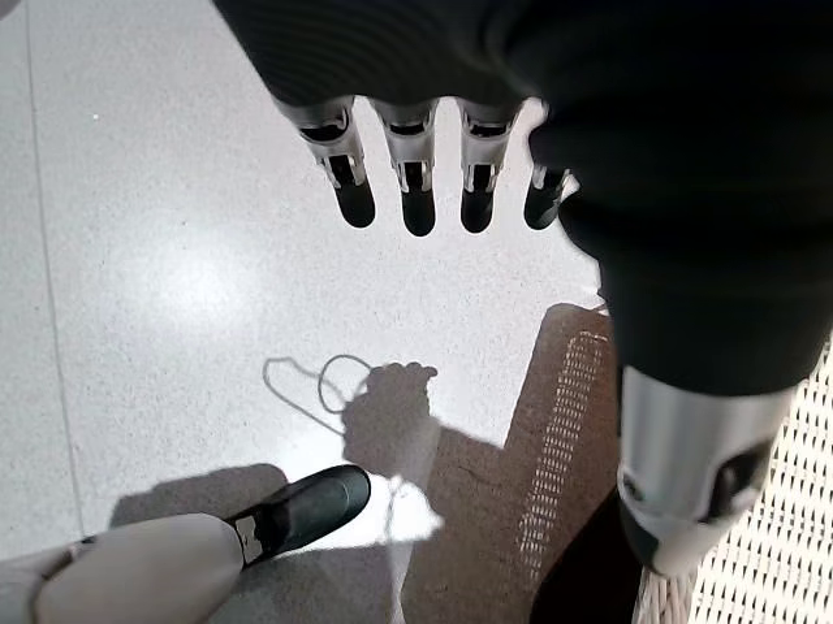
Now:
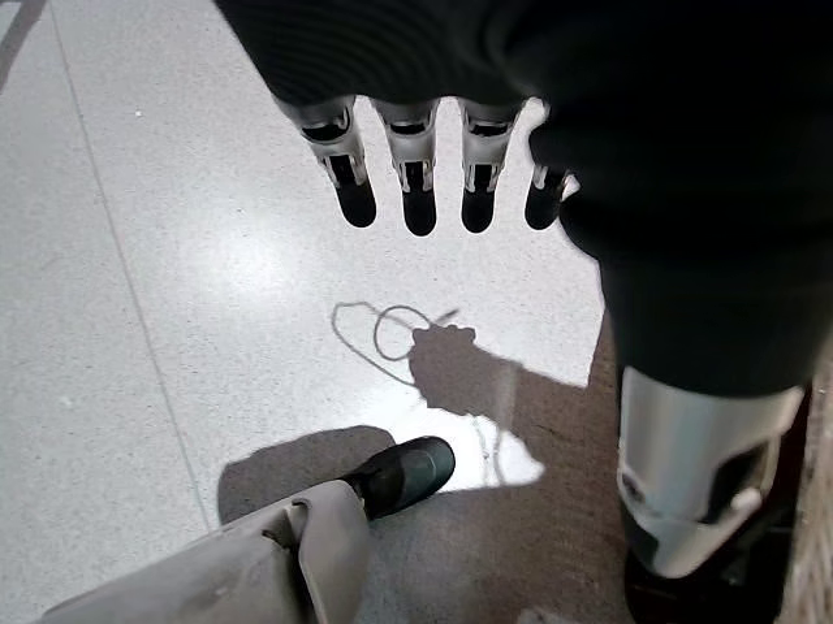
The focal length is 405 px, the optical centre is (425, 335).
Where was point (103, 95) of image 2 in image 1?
[61, 95]
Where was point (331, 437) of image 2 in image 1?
[241, 467]
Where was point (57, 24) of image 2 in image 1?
[30, 22]
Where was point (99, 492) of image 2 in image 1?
out of view
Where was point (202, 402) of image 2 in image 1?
[104, 414]
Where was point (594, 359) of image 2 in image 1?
[517, 405]
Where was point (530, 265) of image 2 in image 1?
[466, 311]
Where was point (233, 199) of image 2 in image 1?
[178, 211]
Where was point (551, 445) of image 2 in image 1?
[469, 487]
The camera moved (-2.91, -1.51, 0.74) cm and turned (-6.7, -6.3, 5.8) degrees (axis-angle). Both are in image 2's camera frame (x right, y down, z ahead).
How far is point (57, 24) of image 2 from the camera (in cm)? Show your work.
In image 1: (30, 22)
Lens distortion: too large to triangulate
Depth by eye ≈ 60.7 cm
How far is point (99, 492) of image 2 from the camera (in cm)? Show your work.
In image 1: out of view, so can't triangulate
Depth by eye ≈ 47.8 cm
